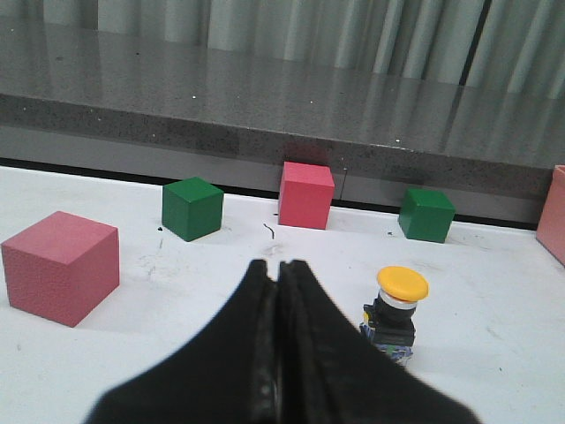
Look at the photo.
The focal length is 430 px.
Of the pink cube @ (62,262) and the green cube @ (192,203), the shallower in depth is the pink cube.
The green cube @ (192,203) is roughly 0.063 metres across.
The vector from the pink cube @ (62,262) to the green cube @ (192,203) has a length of 0.154 metres.
